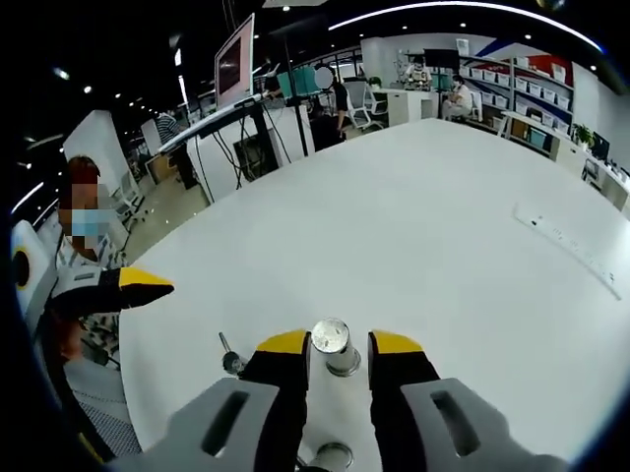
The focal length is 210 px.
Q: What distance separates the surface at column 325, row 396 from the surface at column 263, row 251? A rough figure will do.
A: My estimate is 18 centimeters.
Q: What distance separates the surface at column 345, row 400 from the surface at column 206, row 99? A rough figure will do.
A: My estimate is 540 centimeters.
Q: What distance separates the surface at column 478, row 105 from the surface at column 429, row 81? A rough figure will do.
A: My estimate is 106 centimeters.
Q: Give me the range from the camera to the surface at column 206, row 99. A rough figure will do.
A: Roughly 334 centimeters from the viewpoint.
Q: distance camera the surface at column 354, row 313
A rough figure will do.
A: Its depth is about 17 centimeters.
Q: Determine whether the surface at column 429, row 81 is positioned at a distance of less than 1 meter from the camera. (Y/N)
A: N.
